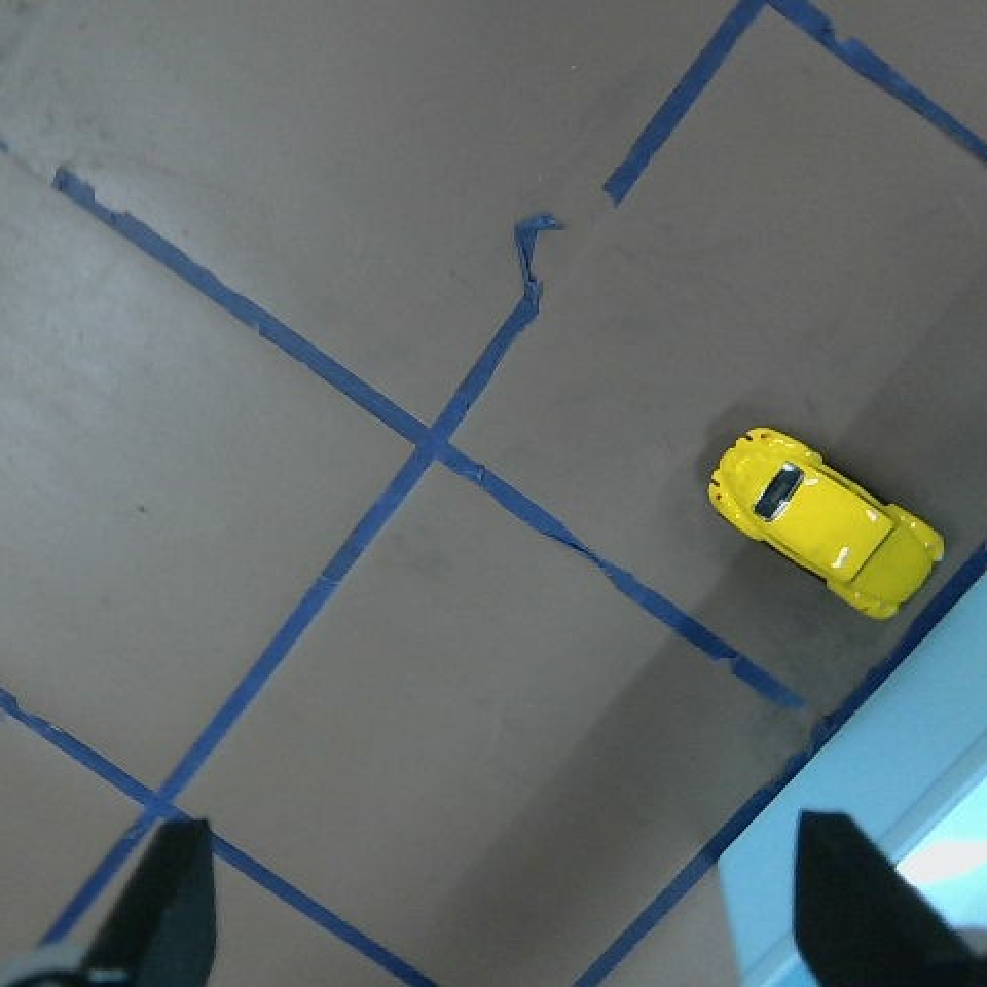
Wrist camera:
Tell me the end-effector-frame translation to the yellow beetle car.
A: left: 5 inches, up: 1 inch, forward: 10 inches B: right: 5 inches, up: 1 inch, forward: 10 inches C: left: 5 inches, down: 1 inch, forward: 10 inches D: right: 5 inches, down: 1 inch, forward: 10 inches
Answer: B
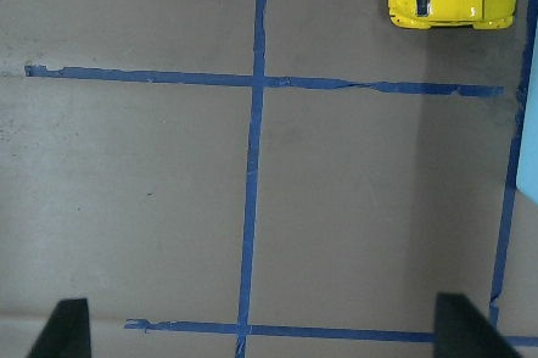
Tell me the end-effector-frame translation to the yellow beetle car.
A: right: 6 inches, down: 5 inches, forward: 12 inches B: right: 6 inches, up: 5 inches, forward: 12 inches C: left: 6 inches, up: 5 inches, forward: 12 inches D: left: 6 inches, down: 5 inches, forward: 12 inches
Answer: B
